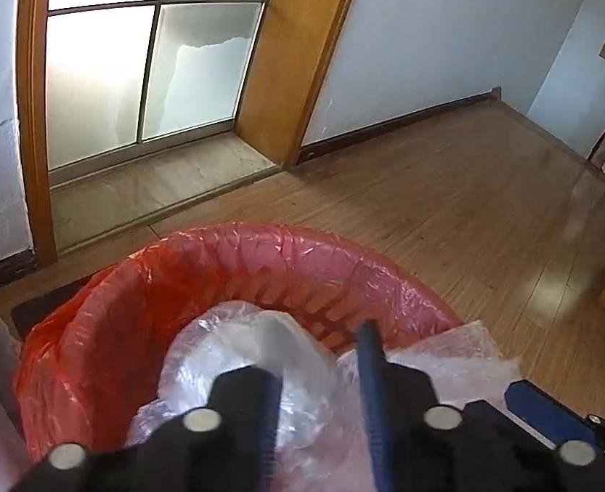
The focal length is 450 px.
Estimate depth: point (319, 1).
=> The camera is 1.300 m from point (319, 1).
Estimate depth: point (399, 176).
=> The camera is 1.942 m from point (399, 176).
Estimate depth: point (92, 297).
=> The camera is 0.242 m from point (92, 297).
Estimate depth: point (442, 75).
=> The camera is 2.321 m from point (442, 75).
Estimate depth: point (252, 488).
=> The camera is 0.072 m from point (252, 488).
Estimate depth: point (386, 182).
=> The camera is 1.860 m from point (386, 182).
